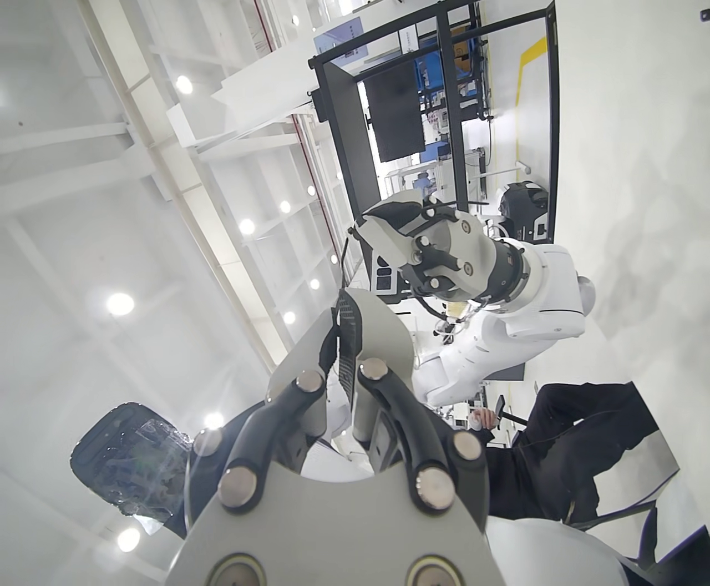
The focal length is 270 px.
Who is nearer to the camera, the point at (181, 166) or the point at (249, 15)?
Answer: The point at (181, 166) sits closer.
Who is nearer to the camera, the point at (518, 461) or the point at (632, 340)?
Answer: The point at (632, 340) sits closer.
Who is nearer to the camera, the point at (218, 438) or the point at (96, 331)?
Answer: The point at (218, 438) sits closer.
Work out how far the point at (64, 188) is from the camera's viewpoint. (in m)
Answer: Close to 2.10 metres.
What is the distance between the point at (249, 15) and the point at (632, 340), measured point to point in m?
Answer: My estimate is 5.14 metres.
